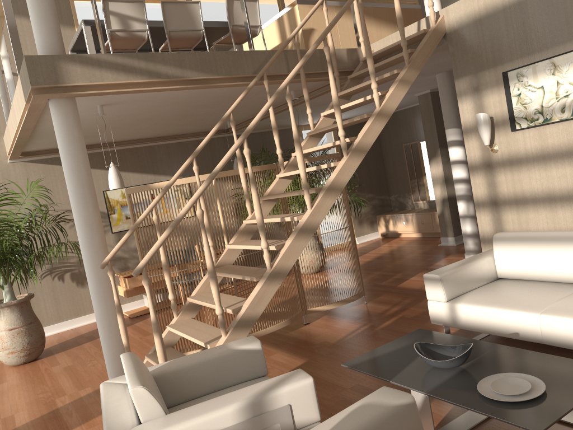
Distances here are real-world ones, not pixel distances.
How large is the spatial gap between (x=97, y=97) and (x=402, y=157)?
6.62 meters

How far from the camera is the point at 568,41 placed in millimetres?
3603

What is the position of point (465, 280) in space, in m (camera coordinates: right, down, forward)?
(1.34, 0.49, 3.72)

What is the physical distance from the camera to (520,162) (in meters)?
4.10

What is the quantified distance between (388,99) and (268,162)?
3.65 m

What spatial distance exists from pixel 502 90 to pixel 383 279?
2.93 meters

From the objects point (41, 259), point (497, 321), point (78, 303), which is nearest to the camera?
point (497, 321)

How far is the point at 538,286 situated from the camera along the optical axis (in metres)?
3.47

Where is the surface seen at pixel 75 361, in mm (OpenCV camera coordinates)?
(-2223, 1544, 5237)

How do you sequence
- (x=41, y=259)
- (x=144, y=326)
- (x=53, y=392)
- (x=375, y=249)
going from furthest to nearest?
(x=375, y=249), (x=144, y=326), (x=41, y=259), (x=53, y=392)

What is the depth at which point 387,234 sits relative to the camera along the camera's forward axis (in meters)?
9.77

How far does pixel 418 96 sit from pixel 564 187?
4.20 meters

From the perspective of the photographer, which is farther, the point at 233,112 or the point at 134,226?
the point at 233,112

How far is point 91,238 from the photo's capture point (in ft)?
12.8

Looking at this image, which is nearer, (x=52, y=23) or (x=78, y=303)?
(x=52, y=23)

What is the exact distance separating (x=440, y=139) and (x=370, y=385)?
515 cm

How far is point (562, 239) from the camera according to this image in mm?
3472

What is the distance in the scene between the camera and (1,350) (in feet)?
17.6

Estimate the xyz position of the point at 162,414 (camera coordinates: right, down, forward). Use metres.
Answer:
(-0.53, 0.85, 2.12)

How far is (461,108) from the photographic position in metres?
4.46

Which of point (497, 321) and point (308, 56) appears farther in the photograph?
point (308, 56)

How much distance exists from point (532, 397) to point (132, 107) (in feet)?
14.3

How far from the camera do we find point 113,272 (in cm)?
374
